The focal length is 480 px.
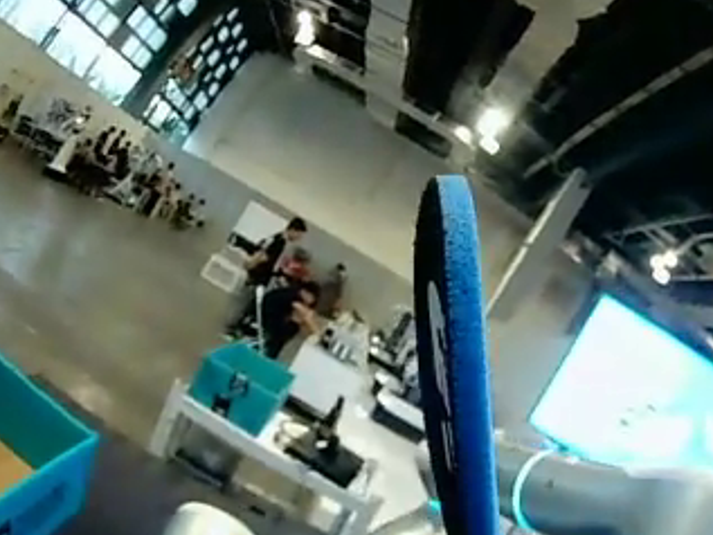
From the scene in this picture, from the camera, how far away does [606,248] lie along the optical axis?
7413 millimetres

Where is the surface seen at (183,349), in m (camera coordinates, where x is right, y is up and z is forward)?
(-1.674, -0.673, 4.293)

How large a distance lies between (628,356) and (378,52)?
738.7 cm

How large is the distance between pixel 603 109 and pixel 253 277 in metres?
4.933

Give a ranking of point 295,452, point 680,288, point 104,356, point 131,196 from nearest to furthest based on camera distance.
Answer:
point 295,452, point 104,356, point 680,288, point 131,196

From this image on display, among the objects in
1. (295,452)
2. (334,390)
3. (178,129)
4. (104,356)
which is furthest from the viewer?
(178,129)

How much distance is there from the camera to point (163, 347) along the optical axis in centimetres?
407.3

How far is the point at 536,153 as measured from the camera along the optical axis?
7291 millimetres

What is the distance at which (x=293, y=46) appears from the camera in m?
8.590

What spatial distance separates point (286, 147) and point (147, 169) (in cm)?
259.6

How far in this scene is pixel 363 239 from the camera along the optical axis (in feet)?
27.055

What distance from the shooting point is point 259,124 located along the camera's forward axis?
336.93 inches

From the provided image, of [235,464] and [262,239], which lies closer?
[235,464]

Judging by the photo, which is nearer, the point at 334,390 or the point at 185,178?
the point at 334,390

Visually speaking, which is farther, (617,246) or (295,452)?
(617,246)

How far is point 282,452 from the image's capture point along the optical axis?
1.457 metres

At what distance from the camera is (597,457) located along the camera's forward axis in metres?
1.589

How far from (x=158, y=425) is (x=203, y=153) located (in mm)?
7783

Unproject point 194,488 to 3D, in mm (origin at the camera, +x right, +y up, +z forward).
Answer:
(-369, -431, 894)

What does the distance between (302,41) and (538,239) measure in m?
5.748

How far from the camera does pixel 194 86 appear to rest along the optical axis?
848.6cm

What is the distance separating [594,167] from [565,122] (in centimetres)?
86.5

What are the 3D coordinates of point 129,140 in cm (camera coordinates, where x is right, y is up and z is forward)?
(-423.7, 247.7, 781.9)
